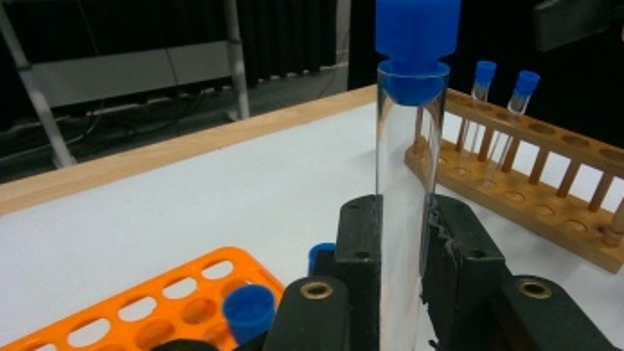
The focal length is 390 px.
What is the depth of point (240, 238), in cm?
32.3
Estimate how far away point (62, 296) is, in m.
0.26
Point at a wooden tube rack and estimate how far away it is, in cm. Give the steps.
Location: (599, 233)
Endpoints: (531, 230), (566, 129)
Span in the image = √((566 - 531)² + (230 - 129)²) = 107 px
Actual span ≈ 9.1 cm
Depth = focal length · actual span / span in the image = 390 · 9.1 / 107 = 33.2 cm
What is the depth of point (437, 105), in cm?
6.8
